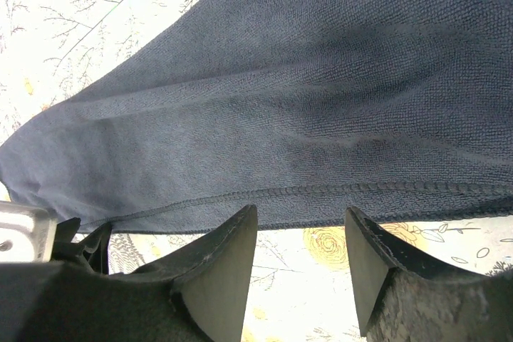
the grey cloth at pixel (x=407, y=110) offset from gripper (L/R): right by 48 mm
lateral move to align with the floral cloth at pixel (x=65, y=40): left by 205 mm
